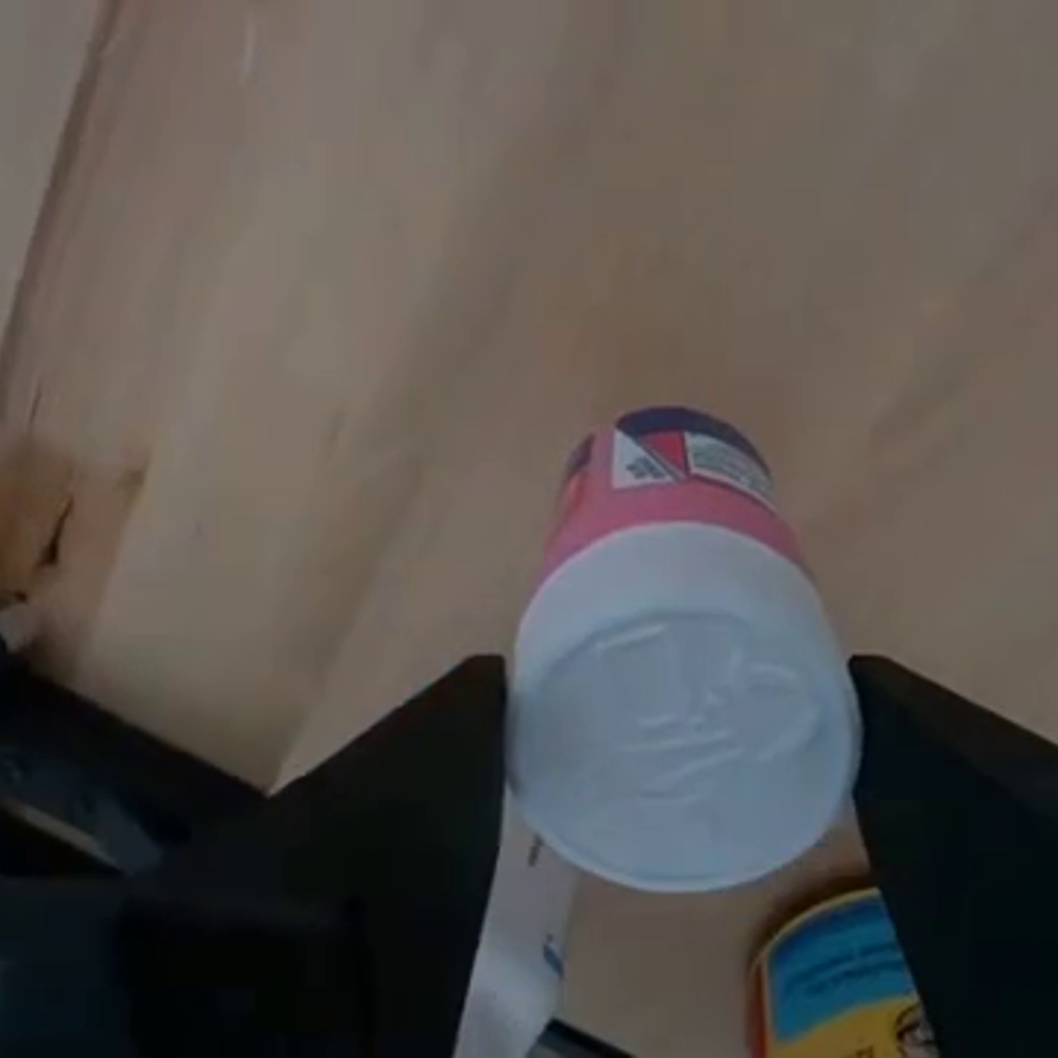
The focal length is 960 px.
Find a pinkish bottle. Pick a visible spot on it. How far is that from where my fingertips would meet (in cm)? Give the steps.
Where the fingertips would meet: at (685, 705), depth ≈ 11.0 cm
Pinkish bottle: at (680, 706), depth ≈ 9.4 cm
Forward = object depth − fingertip depth = 9.4 − 11.0 = -1.6 cm
Right of the fingertips ≈ -0.2 cm
Down from the fingertips ≈ -0.2 cm
Distance = √(forward² + right² + down²) = √((-1.6)² + (-0.2)² + (-0.2)²) = 1.6 cm
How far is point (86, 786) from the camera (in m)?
0.261
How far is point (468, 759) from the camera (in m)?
0.082
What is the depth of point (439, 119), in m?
0.213
